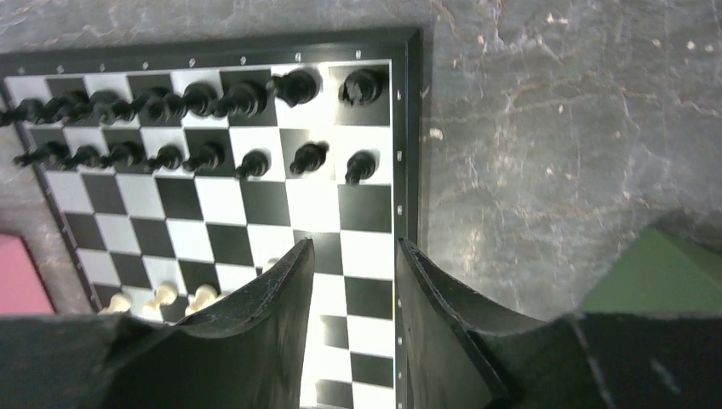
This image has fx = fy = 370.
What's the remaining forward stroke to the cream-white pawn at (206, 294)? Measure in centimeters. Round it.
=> 4 centimeters.
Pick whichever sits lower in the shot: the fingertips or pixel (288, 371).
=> Pixel (288, 371).
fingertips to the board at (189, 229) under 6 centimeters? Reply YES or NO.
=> NO.
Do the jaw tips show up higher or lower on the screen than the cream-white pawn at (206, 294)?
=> Higher.
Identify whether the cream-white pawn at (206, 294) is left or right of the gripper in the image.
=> Left.
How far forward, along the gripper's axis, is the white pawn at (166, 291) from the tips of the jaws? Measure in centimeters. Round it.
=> 4 centimeters.
